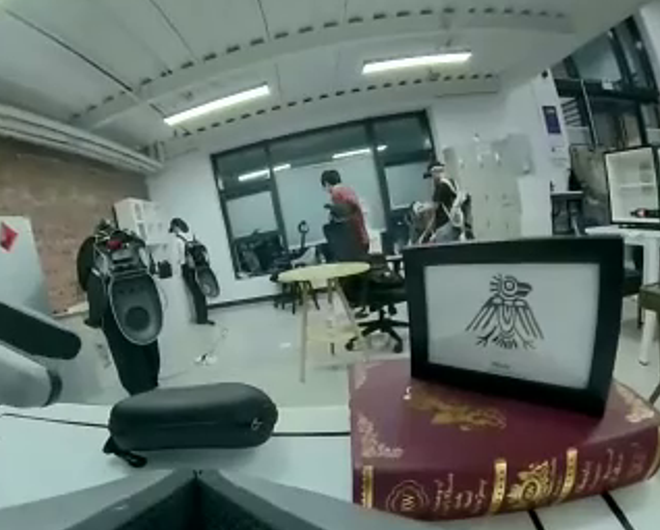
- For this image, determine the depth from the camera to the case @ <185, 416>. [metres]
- ~0.223 m.
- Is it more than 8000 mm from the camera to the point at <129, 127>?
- No.
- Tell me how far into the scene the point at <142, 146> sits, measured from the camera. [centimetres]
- ~416.4 cm.
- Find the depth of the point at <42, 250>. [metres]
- ~2.136 m.
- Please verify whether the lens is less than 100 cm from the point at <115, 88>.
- No.
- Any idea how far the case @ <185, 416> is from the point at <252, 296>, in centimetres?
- ~462.9 cm.
